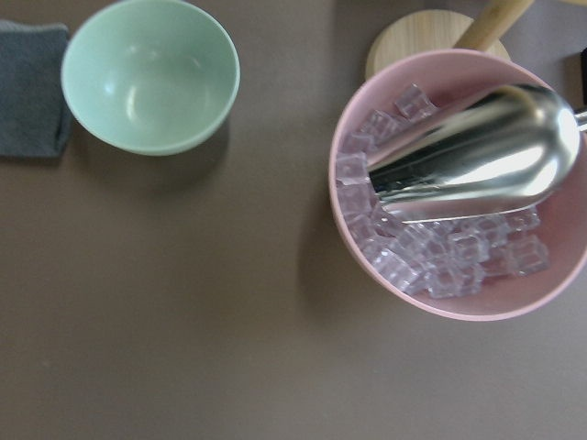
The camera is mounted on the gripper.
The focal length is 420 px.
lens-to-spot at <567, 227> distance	32.7 centimeters
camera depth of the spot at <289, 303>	35.3 centimeters
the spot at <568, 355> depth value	36.5 centimeters
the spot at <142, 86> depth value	38.7 centimeters
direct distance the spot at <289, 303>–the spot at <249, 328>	3.8 centimeters
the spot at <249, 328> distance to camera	34.6 centimeters
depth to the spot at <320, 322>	35.2 centimeters
